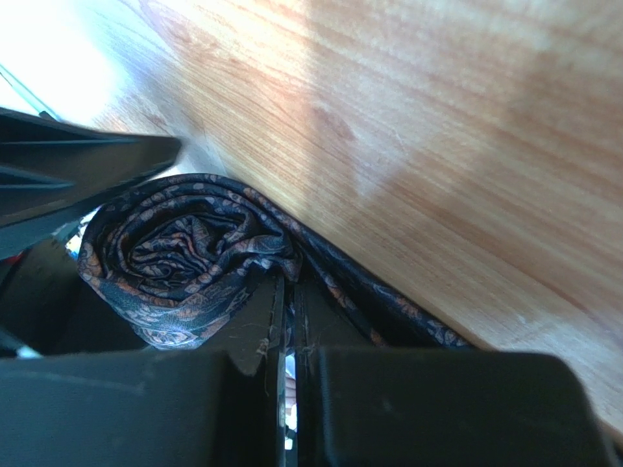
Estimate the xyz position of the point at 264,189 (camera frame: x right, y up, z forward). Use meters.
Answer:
(-0.015, 0.013, 0.128)

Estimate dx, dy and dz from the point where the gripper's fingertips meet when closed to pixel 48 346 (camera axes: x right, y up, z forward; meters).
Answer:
(-0.106, -0.032, 0.025)

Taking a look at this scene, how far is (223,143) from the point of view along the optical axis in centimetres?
12.4

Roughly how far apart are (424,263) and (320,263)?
0.044 metres

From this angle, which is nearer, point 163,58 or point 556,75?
point 556,75

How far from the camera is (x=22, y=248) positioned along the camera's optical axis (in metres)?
0.125

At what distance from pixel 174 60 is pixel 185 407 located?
97 millimetres

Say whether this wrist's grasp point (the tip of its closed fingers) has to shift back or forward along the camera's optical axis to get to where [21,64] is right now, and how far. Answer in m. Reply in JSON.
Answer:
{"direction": "forward", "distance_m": 0.231}

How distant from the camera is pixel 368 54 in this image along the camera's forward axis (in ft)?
0.182

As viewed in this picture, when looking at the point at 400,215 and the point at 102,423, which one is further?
the point at 400,215

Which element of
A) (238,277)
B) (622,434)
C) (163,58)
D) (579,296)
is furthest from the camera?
(238,277)

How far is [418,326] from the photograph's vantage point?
0.352ft

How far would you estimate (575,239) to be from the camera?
0.176 feet

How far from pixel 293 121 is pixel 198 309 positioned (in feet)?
0.238

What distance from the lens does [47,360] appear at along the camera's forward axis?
0.109 ft

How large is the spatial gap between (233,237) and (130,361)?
0.329ft

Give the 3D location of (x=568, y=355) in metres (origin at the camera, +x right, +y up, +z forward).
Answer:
(0.045, -0.021, 0.074)

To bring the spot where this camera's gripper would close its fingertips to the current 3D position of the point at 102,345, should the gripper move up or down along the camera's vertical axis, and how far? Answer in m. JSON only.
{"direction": "down", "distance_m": 0.032}

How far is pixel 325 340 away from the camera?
0.085m

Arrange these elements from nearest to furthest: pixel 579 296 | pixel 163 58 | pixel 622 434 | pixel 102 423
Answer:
pixel 102 423 < pixel 579 296 < pixel 622 434 < pixel 163 58

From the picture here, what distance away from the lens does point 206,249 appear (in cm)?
13.7

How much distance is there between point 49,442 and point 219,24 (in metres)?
0.072

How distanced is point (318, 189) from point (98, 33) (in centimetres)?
9.8

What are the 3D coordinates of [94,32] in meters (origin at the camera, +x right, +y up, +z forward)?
(-0.073, 0.068, 0.137)

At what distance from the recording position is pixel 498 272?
0.071m

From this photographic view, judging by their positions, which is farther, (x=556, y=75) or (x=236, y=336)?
(x=236, y=336)

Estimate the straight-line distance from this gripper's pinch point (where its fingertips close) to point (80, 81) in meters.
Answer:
0.171
